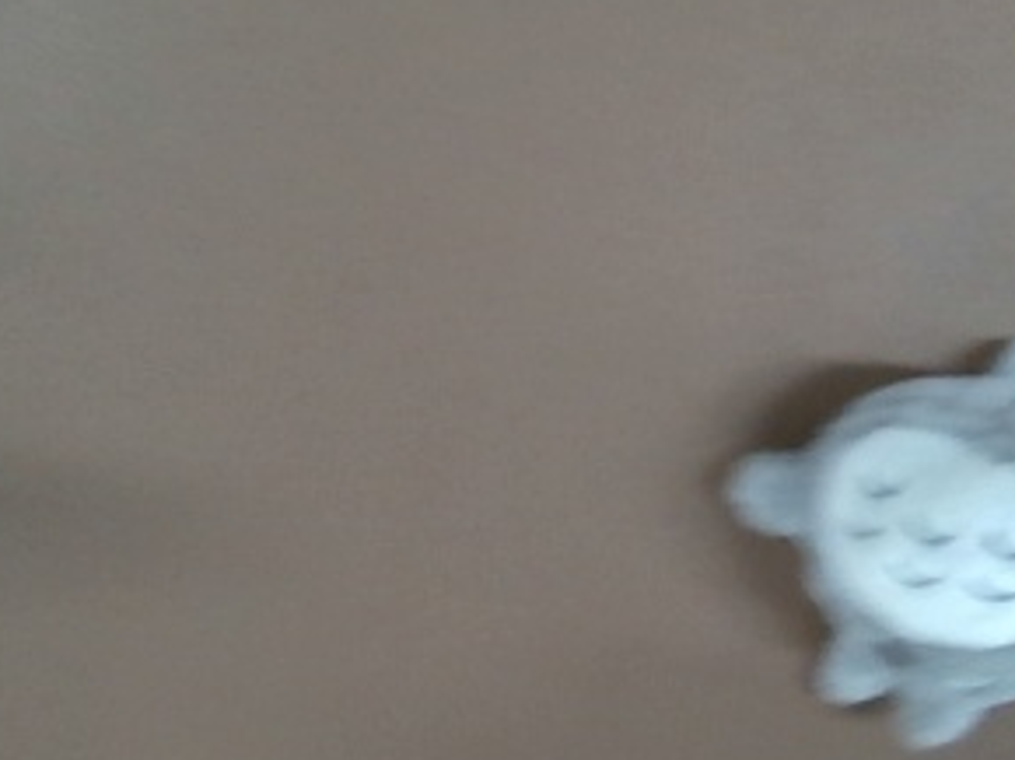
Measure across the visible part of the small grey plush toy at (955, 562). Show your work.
Real size ≈ 9.4 cm
Opposite edges: (895, 387), (1003, 702)
Apparent size = sqrt((1003 - 895)^2 + (702 - 387)^2) = 333 px
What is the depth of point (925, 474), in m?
0.348
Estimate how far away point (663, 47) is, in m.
0.378
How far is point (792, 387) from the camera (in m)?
0.397
